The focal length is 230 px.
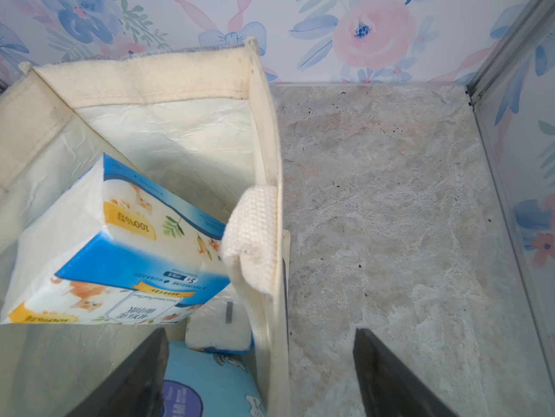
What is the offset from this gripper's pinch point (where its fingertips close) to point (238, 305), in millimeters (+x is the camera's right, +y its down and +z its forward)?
(-37, 42, 141)

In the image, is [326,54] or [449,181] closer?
[449,181]

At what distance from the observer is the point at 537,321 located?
1.174 feet

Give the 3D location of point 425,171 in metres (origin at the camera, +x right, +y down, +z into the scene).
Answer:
(0.260, -0.061, 0.426)

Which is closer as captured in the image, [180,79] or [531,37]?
[180,79]

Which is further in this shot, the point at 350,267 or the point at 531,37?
the point at 531,37

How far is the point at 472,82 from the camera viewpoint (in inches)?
20.00

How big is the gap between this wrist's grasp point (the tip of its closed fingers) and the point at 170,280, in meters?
0.101

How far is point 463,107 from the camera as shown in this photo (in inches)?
18.72

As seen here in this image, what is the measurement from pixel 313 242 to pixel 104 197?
12.12 inches

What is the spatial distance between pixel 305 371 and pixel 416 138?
0.421 metres

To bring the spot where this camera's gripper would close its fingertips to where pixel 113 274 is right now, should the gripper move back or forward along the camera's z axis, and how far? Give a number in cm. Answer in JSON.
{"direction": "forward", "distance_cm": 3.9}

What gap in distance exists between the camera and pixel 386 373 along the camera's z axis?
75mm

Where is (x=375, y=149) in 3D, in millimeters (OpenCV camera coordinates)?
(183, -103, 449)

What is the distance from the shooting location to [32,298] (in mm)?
124

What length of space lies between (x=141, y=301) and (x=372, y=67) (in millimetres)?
564

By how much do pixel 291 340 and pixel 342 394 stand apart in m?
0.085

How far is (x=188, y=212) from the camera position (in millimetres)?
184

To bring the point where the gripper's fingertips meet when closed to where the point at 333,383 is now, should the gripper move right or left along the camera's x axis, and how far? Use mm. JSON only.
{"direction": "right", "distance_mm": 77}

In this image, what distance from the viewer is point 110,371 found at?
218mm

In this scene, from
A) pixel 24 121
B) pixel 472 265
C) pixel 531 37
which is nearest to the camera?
pixel 24 121

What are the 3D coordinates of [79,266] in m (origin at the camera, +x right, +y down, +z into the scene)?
(-0.109, 0.029, 0.122)

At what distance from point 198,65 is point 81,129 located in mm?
106

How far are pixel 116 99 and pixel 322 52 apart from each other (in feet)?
1.465

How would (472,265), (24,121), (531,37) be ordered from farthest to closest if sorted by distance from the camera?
(531,37) > (472,265) > (24,121)

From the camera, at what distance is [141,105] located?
158 mm

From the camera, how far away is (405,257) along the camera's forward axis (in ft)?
1.212
